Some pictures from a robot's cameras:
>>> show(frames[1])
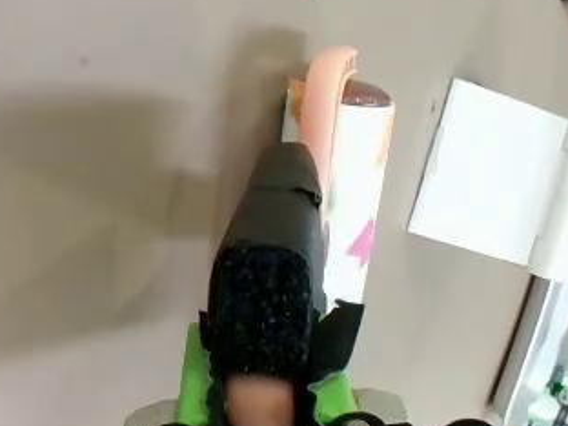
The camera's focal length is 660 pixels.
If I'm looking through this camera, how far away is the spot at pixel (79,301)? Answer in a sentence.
The spot at pixel (79,301) appears at a camera distance of 8.3 in.
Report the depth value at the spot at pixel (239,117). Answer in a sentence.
From where the picture was taken, the spot at pixel (239,117) is about 9.8 in away.
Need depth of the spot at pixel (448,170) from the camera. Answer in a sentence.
The distance between the lens and the spot at pixel (448,170) is 15.9 in.
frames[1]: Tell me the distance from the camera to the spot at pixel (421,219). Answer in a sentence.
Looking through the camera, the spot at pixel (421,219) is about 16.0 in away.
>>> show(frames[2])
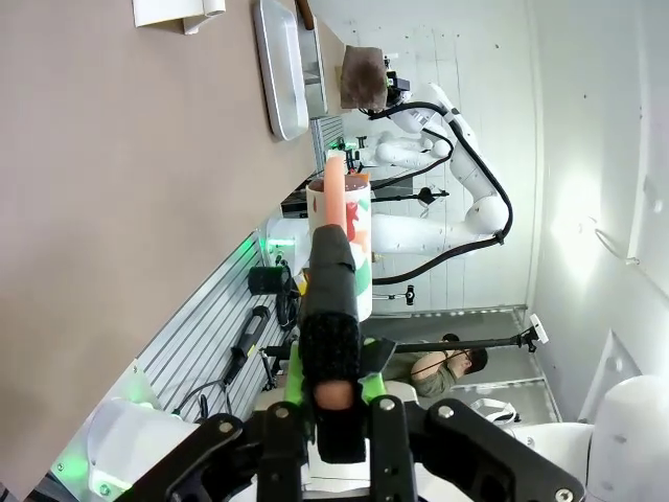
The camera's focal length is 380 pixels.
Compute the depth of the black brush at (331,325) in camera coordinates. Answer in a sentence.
From the viewpoint of this photo, the black brush at (331,325) is 4.9 in away.
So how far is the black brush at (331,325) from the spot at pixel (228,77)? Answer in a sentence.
The direct distance between the black brush at (331,325) and the spot at pixel (228,77) works out to 24.1 in.
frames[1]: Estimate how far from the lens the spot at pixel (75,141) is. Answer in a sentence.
The estimated depth of the spot at pixel (75,141) from the camera is 7.6 in.
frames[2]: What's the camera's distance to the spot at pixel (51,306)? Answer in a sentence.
The distance from the camera to the spot at pixel (51,306) is 9.8 in.
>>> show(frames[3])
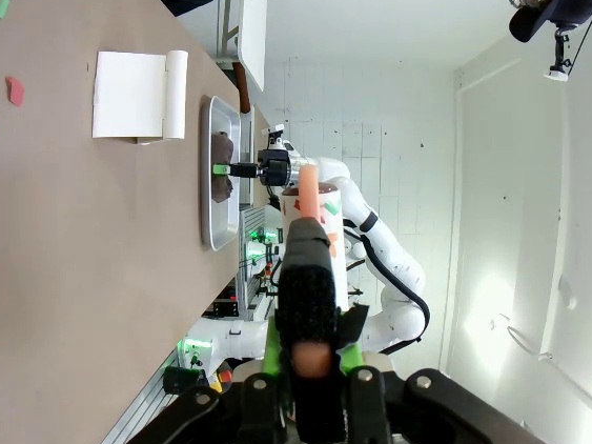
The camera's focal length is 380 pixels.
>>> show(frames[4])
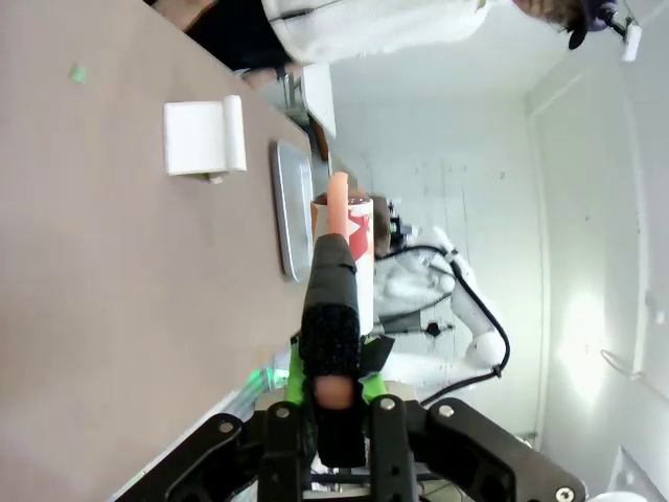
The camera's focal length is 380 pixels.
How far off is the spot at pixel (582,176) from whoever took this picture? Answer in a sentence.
The spot at pixel (582,176) is at a depth of 103.3 in.
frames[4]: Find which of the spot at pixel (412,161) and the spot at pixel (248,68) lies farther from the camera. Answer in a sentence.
Looking at the spot at pixel (412,161) and the spot at pixel (248,68), the one further back is the spot at pixel (412,161).
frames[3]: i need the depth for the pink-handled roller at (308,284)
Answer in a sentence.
The distance between the camera and the pink-handled roller at (308,284) comes out to 4.8 in.
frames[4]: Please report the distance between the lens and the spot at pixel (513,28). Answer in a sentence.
In camera coordinates, the spot at pixel (513,28) has a depth of 89.8 in.
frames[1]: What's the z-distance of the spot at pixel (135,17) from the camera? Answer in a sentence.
The distance from the camera to the spot at pixel (135,17) is 7.7 in.
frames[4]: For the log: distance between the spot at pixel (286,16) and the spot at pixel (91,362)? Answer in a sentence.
A string stretched from the spot at pixel (286,16) to the spot at pixel (91,362) would measure 27.6 in.
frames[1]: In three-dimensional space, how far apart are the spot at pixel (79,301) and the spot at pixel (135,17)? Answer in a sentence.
The vector from the spot at pixel (79,301) to the spot at pixel (135,17) has a length of 3.7 in.
